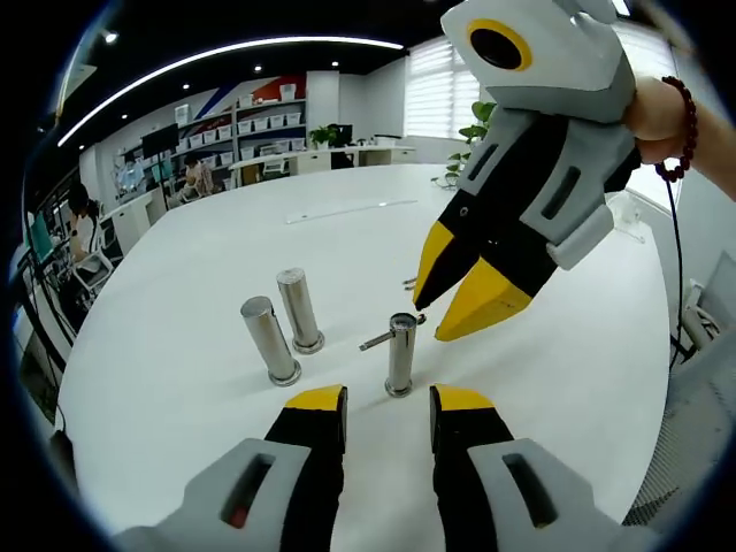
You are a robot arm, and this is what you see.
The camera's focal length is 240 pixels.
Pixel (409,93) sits 324.6 cm from the camera.
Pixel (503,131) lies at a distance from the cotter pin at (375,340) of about 12.7 cm.
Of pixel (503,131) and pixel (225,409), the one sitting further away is pixel (225,409).
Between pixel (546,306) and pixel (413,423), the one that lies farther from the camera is pixel (546,306).
